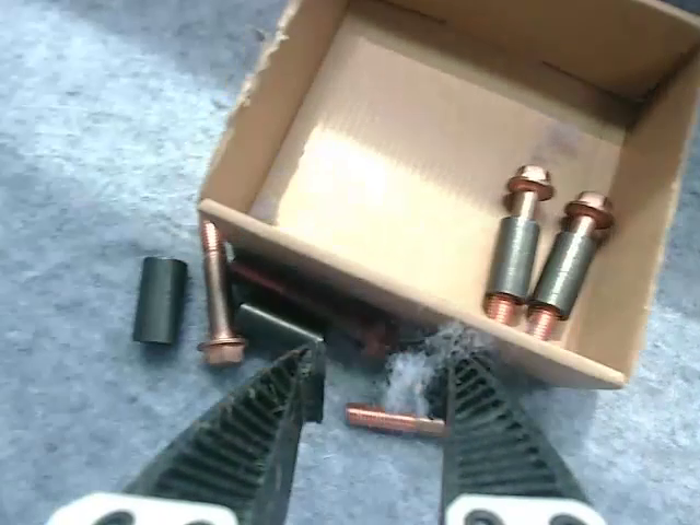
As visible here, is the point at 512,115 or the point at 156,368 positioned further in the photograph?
the point at 512,115

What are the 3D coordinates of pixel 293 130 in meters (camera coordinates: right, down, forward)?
(-0.032, -0.061, 0.228)

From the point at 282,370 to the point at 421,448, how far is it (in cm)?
11.1

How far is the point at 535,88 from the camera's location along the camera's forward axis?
9.49 inches

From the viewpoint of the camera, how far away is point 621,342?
0.174 m

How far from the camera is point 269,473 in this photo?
0.087 m

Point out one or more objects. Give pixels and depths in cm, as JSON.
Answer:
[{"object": "flat dark sleeve", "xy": [275, 326], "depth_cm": 19.4}, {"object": "long bolt", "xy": [216, 296], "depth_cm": 20.0}, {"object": "copper bolt", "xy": [394, 418], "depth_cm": 19.5}, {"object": "round dark sleeve", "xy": [160, 299], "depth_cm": 19.3}, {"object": "cardboard box", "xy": [372, 164], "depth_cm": 22.7}]

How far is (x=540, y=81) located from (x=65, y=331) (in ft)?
0.796

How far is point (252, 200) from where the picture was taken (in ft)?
0.707

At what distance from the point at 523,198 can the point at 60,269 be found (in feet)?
0.652

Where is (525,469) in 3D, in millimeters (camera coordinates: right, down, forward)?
(27, 35, 83)

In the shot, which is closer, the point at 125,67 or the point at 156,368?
the point at 156,368

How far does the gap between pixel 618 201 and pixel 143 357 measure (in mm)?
213

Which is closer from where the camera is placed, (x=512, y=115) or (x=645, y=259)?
(x=645, y=259)

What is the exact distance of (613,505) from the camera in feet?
0.653

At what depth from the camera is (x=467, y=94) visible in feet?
0.782

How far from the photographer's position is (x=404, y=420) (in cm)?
19.5

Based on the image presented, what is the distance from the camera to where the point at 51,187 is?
0.218 m
